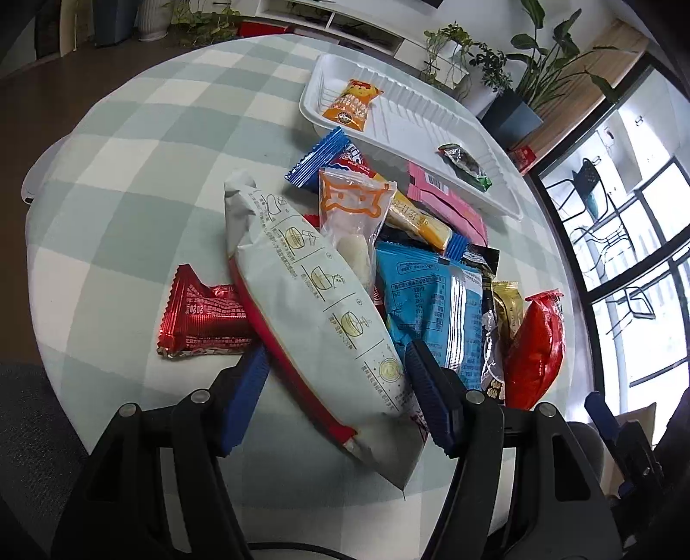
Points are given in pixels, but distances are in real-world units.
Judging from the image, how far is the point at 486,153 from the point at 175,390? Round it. I get 46 centimetres.
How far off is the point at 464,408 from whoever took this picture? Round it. I'd estimate 7 centimetres.
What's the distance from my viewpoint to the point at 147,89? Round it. About 18 centimetres.
